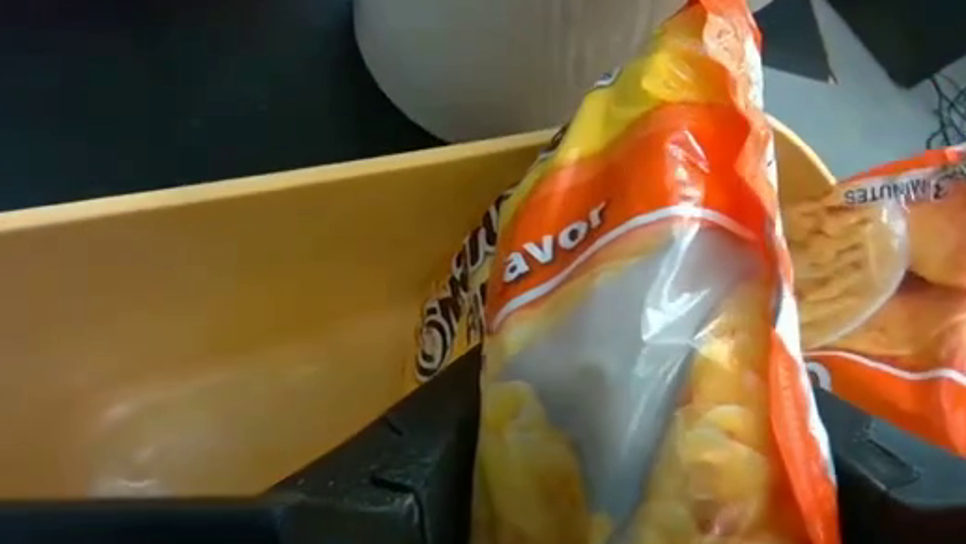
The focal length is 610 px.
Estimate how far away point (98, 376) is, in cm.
12.0
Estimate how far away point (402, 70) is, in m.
0.18
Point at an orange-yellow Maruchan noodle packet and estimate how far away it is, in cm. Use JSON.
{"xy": [654, 488], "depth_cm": 6.3}
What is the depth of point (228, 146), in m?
0.17
